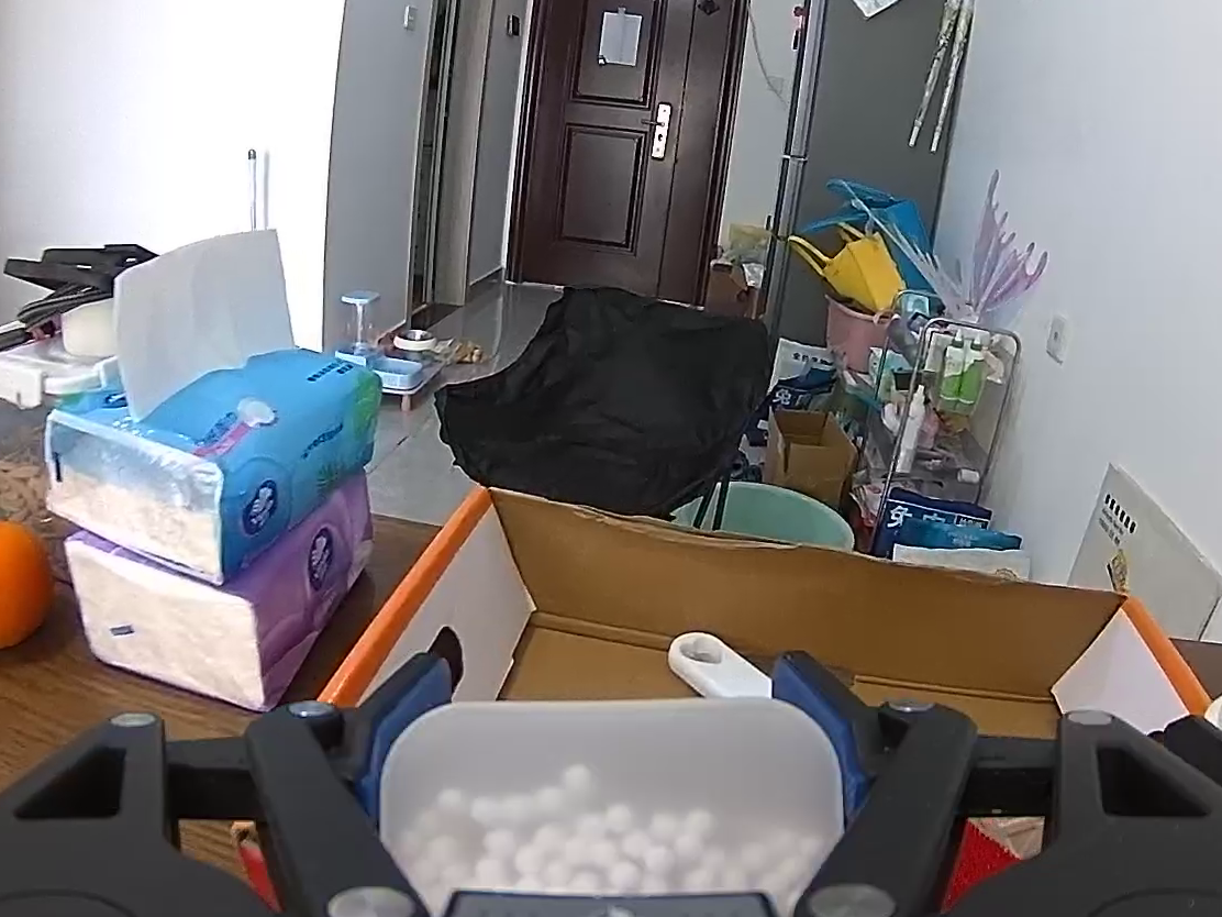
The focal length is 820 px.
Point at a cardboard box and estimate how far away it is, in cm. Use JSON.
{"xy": [811, 455], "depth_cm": 201.9}
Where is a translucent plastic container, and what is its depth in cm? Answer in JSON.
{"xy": [530, 798], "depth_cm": 9.4}
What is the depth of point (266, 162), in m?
2.29
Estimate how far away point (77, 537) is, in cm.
28.7
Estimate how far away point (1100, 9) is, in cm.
131.1
